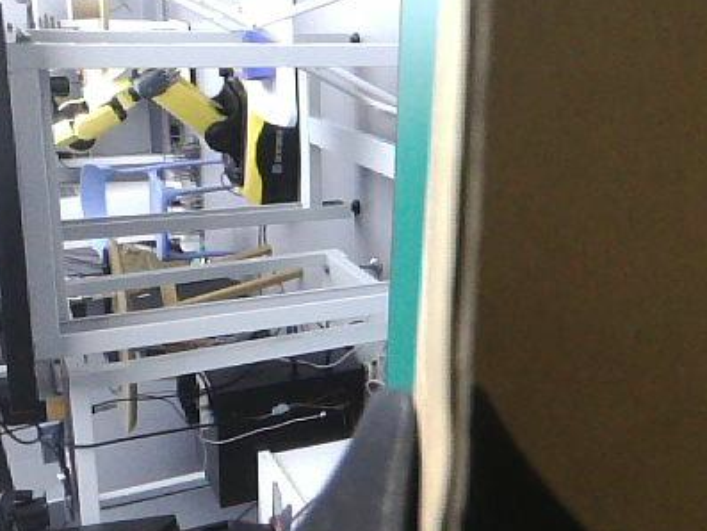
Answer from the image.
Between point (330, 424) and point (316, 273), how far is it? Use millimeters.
906 mm.
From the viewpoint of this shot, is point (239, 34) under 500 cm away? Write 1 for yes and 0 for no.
1
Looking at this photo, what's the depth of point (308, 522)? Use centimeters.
8.7 cm.
